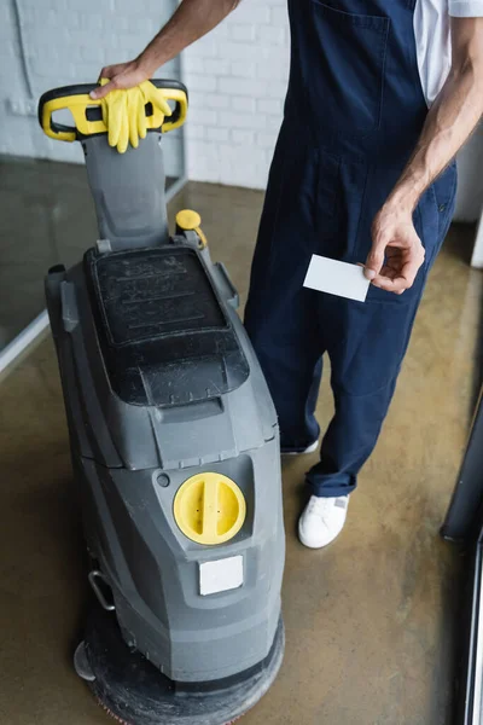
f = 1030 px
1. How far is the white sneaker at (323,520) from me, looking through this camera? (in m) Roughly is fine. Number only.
2.3
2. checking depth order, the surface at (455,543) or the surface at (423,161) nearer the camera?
surface at (423,161)
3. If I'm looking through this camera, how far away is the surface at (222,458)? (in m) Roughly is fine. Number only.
1.7
